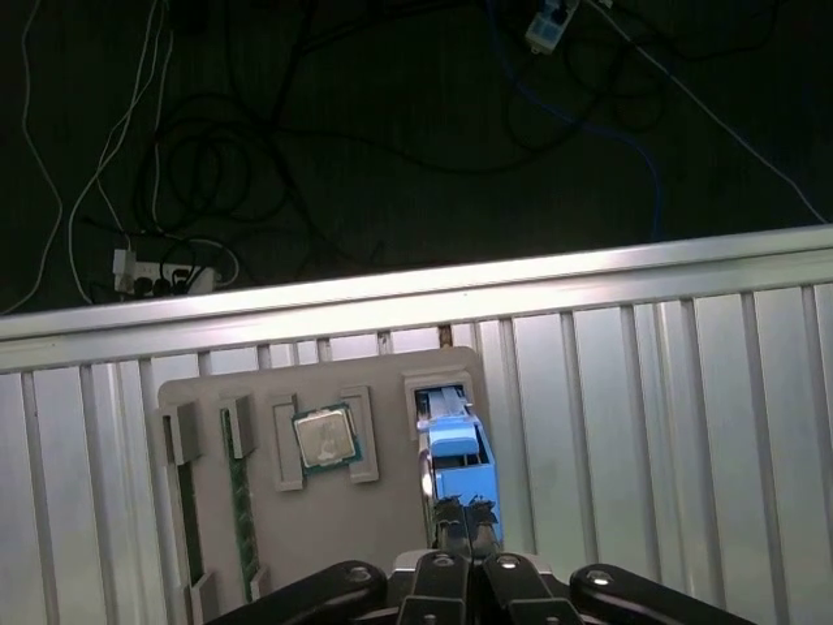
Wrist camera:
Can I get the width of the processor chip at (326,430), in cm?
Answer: Looks like 3.5 centimetres.
